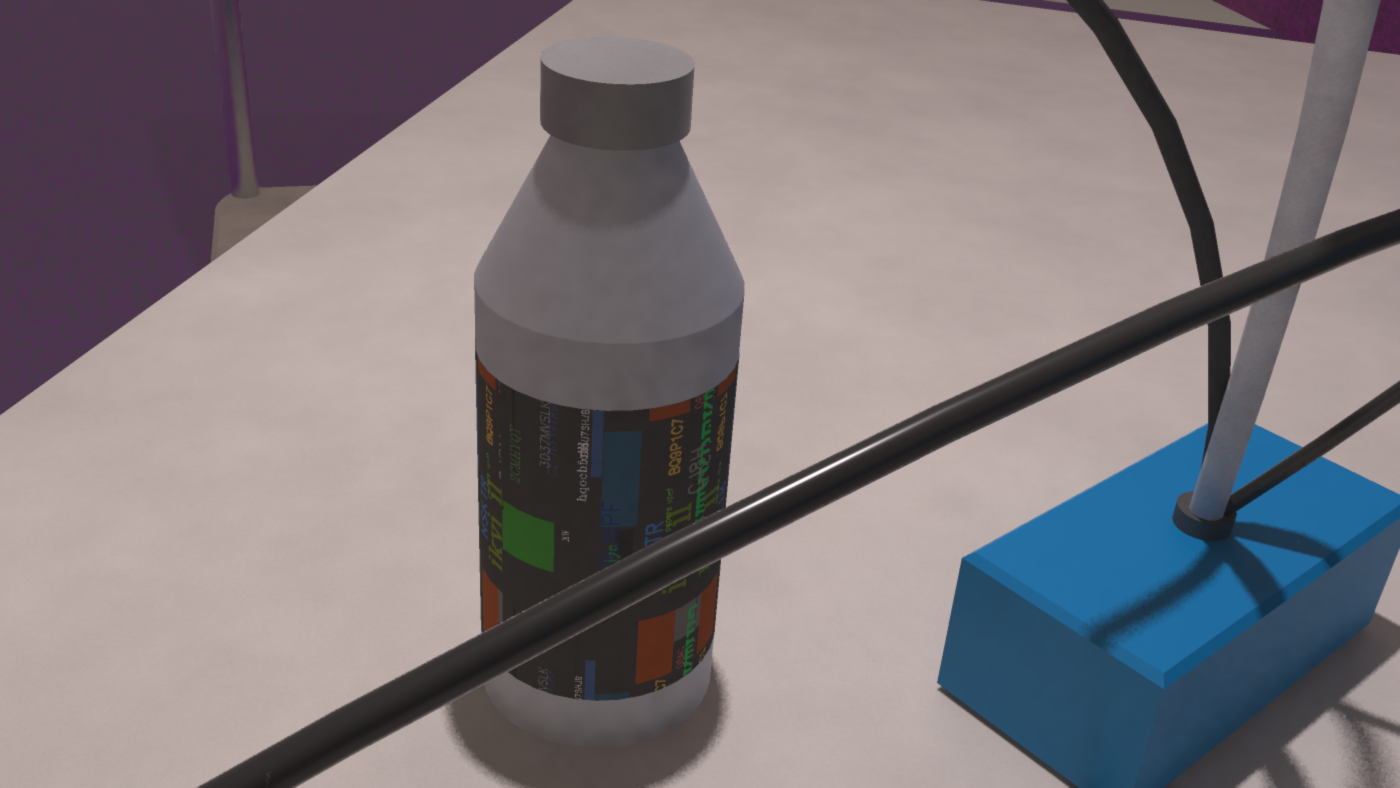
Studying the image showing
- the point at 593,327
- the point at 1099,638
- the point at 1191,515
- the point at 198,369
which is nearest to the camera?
the point at 593,327

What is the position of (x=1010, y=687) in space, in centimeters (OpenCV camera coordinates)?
(7.3, 6.9, 33.0)

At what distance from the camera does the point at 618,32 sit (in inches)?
32.39

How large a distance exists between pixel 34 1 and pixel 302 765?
3.942 metres

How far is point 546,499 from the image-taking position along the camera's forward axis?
29.2 centimetres

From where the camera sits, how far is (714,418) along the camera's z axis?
0.294 meters

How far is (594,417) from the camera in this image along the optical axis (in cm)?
27.9

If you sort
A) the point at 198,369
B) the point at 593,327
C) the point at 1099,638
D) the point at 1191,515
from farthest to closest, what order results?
the point at 198,369
the point at 1191,515
the point at 1099,638
the point at 593,327

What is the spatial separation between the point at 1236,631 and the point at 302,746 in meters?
0.249

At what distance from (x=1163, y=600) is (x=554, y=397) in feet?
0.484

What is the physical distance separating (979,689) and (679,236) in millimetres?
141

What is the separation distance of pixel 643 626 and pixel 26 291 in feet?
7.164

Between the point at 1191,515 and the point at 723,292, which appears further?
the point at 1191,515

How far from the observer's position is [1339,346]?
52.9 cm

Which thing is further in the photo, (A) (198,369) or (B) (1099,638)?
(A) (198,369)

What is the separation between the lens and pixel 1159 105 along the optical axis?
266mm

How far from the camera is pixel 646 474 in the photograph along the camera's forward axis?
0.946 feet

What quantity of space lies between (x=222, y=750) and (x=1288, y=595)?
0.248 m

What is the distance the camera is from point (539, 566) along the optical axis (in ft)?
0.989

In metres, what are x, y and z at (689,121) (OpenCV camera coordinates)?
(-0.002, -0.054, 0.274)

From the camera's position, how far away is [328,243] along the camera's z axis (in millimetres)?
550

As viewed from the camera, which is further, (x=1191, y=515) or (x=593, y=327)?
(x=1191, y=515)

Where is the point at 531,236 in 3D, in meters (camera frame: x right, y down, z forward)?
(-0.033, -0.031, 0.275)
